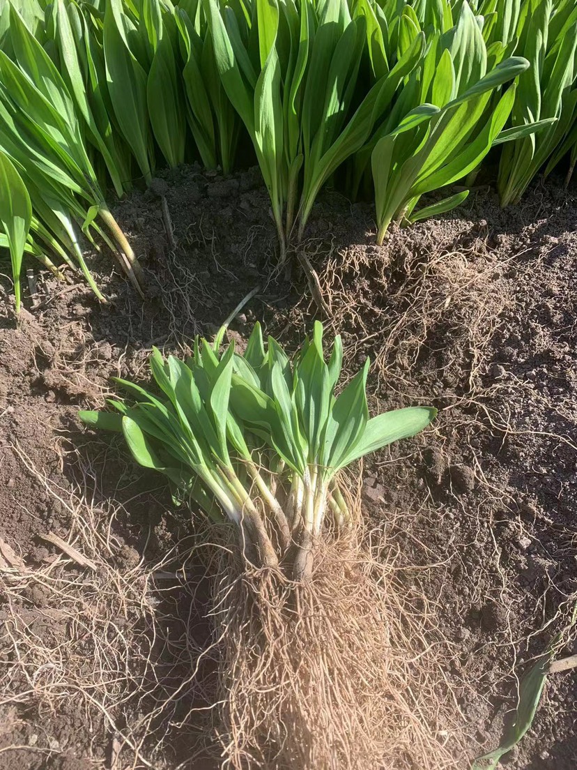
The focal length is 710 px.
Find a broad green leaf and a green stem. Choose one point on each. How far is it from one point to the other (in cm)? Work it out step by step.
Broad green leaf: pixel (390, 429), depth ≈ 61.8 cm
Green stem: pixel (251, 521), depth ≈ 59.4 cm
Offset in the image plane ≈ 14.1 cm
Depth offset = 61.8 − 59.4 = 2.4 cm
Straight-line distance = √(offset in the image plane² + depth offset²) = √(14.1² + 2.4²) = 14.3 cm
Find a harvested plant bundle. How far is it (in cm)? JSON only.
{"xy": [259, 439], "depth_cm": 63.3}
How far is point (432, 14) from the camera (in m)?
0.63
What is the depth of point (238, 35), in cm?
63.2
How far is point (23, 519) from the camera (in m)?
0.62
